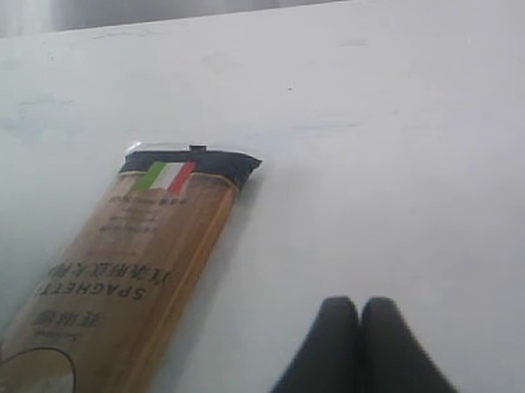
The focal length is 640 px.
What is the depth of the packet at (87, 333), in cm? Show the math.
Actual size: about 7.5 cm
Edge pixels: (26, 304), (155, 366)
Size in pixels = sqrt((155 - 26)^2 + (366 - 304)^2) = 143 px
Depth = focal length * actual size / size in pixels = 640 * 7.5 / 143 = 33.6 cm
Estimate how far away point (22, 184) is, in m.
0.469
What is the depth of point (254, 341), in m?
0.334
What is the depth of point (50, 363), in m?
0.292
